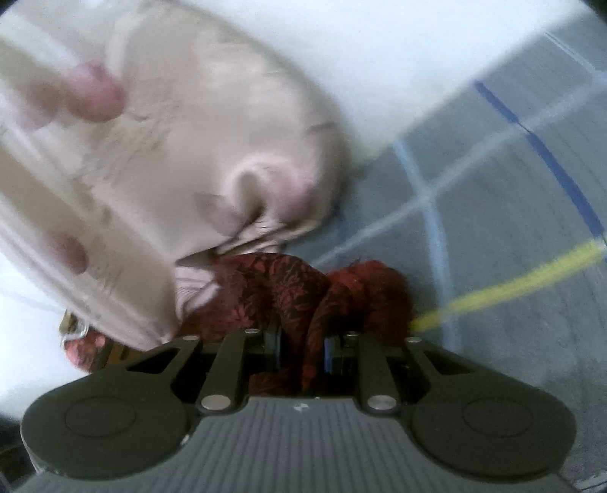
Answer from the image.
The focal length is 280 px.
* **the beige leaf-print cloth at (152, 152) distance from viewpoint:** 328 mm
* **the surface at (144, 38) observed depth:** 216 mm
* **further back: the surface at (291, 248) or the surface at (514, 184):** the surface at (291, 248)
